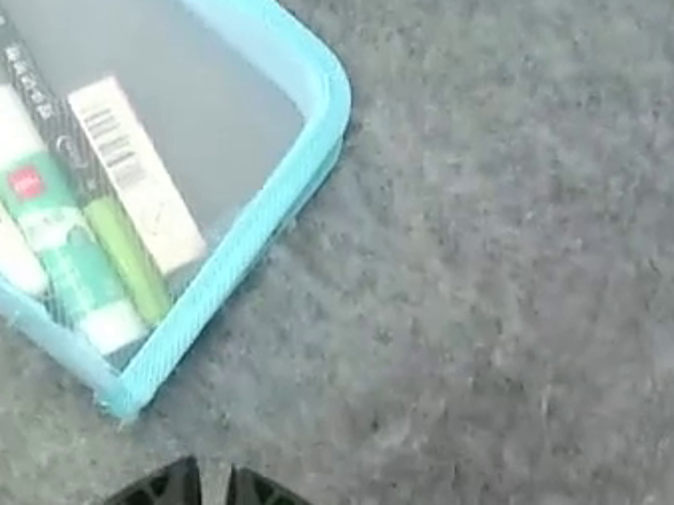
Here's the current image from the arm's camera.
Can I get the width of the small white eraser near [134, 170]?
A grasp on the small white eraser near [134, 170] requires a jaw opening of about 17 millimeters.
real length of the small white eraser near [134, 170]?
In the real world, the longest dimension of the small white eraser near [134, 170] is about 63 millimeters.
